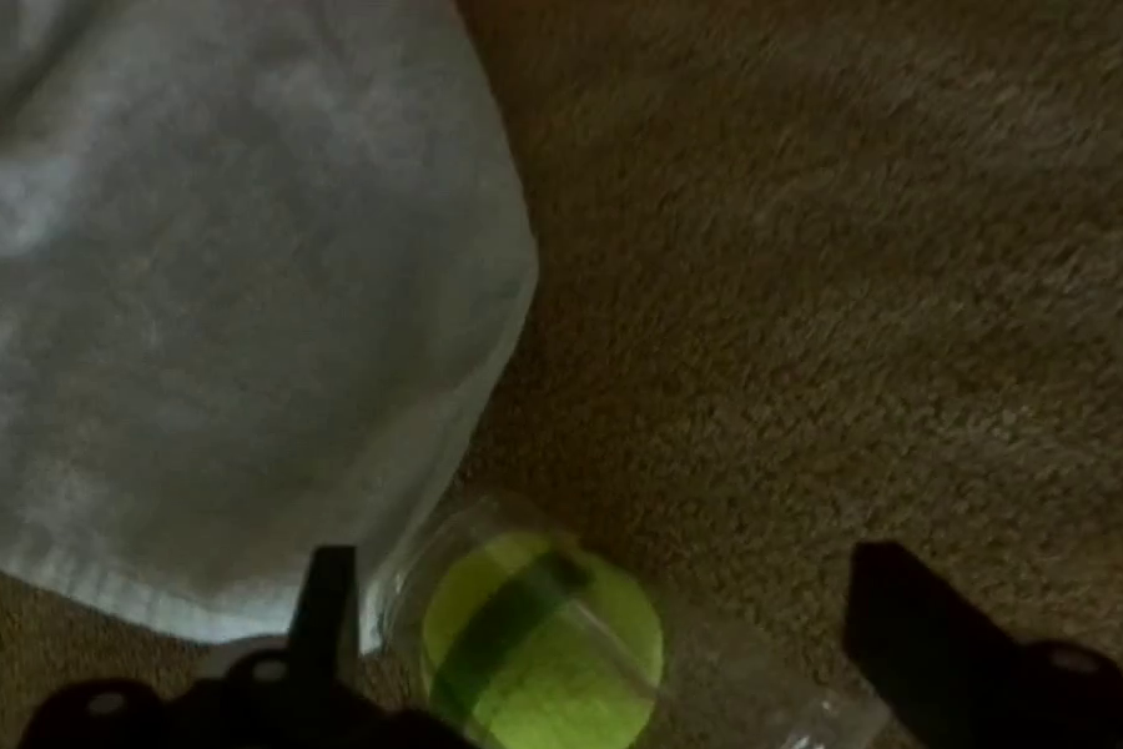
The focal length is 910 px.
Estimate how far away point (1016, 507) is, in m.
0.243
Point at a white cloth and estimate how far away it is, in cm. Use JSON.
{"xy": [137, 259], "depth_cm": 33.5}
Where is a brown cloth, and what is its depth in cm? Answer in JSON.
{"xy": [875, 340], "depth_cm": 26.0}
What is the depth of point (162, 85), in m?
0.335
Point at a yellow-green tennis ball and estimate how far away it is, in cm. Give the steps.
Pixel: (543, 627)
Opposite edges: (438, 586), (649, 719)
Span in the image = √((649 - 438)² + (719 - 586)²) = 249 px
True span ≈ 6.4 cm
Depth = focal length · true span / span in the image = 910 · 6.4 / 249 = 23.4 cm
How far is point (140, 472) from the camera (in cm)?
32.4
